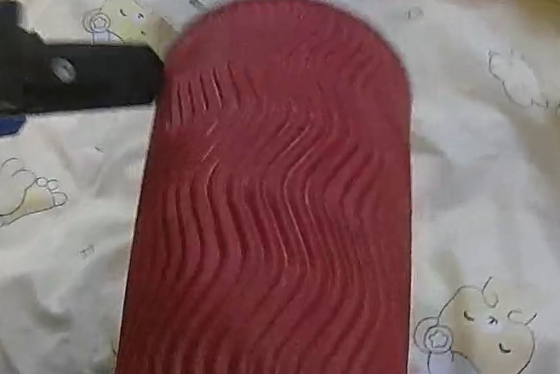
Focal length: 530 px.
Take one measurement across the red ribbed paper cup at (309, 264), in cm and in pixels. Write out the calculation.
Physical span ≈ 6.0 cm
Edges: (131, 245), (410, 275)
Span in pixels = √((410 − 131)² + (275 − 245)²) = 281 px
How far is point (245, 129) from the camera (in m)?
0.105
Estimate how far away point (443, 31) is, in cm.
27.4
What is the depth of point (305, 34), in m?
0.118
